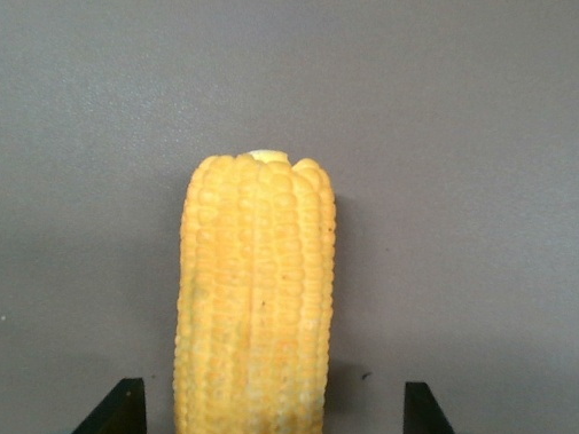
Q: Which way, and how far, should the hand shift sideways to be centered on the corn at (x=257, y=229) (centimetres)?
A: 0.4 centimeters to the left
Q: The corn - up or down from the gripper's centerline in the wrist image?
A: up
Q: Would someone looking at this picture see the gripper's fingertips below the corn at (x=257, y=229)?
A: yes
